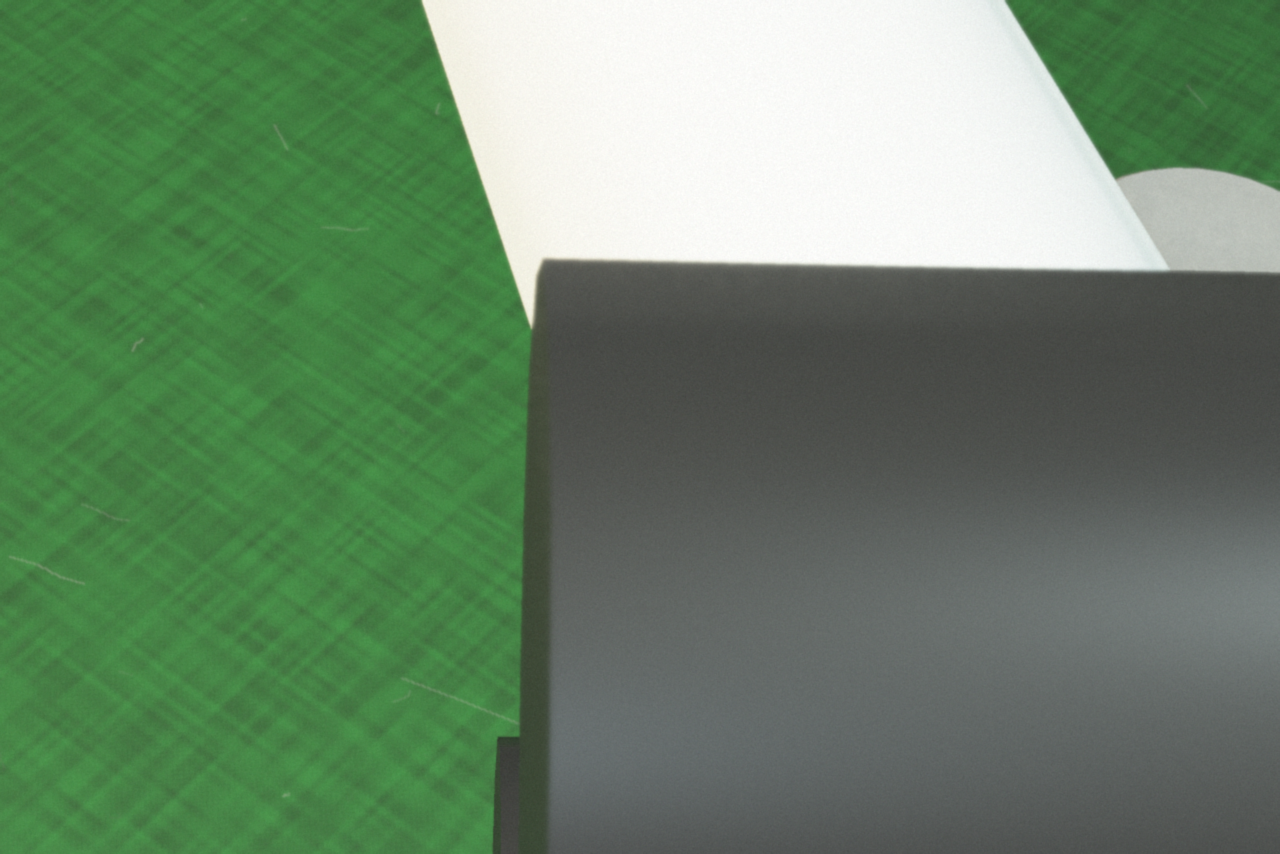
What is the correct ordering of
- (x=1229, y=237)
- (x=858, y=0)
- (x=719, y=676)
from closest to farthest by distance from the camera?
(x=719, y=676) → (x=858, y=0) → (x=1229, y=237)

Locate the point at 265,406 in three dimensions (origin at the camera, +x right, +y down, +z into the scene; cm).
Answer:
(-9.6, -0.5, 66.4)

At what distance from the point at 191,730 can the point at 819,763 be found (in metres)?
0.42

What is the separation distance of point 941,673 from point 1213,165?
0.58 meters

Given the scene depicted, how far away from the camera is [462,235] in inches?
27.92

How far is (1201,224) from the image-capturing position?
1.753ft

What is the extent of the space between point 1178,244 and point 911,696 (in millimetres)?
349

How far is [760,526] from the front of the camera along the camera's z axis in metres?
0.20

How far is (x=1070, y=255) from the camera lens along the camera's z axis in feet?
0.80

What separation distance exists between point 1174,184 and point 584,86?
0.29 meters

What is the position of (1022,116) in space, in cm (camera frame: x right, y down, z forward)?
(3.9, -3.1, 26.2)

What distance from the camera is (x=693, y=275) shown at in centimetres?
22.6

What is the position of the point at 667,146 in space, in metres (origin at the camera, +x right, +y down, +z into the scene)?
(0.003, -0.028, 0.260)

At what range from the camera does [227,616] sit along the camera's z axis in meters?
0.62

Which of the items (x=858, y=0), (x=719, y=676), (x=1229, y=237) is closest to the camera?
(x=719, y=676)

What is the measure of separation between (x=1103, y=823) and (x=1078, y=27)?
0.61 metres

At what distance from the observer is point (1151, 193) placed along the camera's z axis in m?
0.54

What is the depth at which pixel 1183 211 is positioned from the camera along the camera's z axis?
1.760 feet

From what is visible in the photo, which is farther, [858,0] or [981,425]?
[858,0]

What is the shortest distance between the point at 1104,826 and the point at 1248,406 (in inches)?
1.49

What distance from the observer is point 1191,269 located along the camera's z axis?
0.53m

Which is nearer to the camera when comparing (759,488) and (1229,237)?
(759,488)

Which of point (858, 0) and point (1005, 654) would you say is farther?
point (858, 0)
